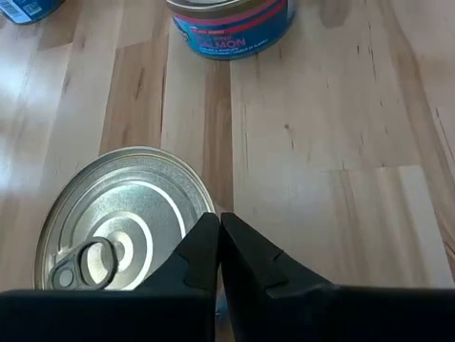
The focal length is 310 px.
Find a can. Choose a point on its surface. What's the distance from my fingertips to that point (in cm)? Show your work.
Where the fingertips would meet: pixel (220, 228), depth ~ 11.0 cm
Can: pixel (229, 28), depth ~ 17.2 cm
Ahead = object depth - fingertip depth = 17.2 - 11.0 = 6.2 cm
Right of the fingertips ~ 1.1 cm
Down from the fingertips ~ -10.1 cm
Total distance = sqrt(ahead**2 + right**2 + down**2) = sqrt(6.2**2 + 1.1**2 + (-10.1)**2) = 11.9 cm
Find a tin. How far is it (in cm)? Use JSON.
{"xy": [30, 14], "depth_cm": 27.6}
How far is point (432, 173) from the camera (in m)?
0.140
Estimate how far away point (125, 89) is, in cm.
21.8
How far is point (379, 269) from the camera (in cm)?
13.2
